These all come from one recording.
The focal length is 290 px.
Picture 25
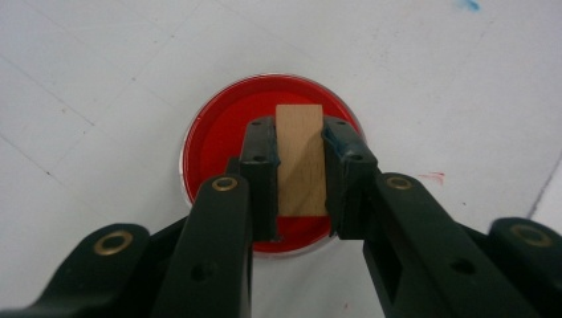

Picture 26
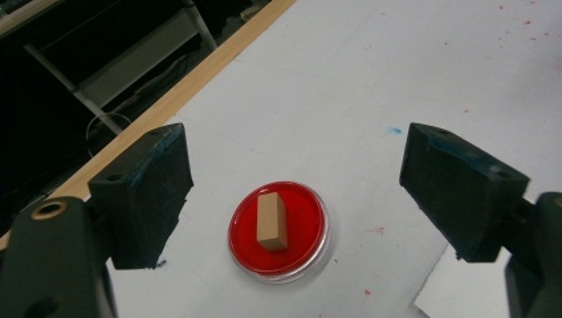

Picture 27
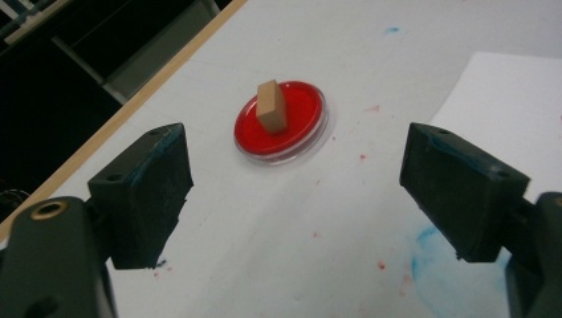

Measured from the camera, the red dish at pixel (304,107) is 8.8 inches away.
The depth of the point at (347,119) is 8.5 inches.
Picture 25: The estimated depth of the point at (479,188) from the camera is 5.1 inches.
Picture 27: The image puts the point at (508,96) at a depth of 6.8 inches.
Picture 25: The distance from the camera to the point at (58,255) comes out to 5.0 inches.
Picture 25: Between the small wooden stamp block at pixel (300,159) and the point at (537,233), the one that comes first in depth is the point at (537,233).
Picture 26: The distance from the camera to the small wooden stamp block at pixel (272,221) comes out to 7.6 inches.
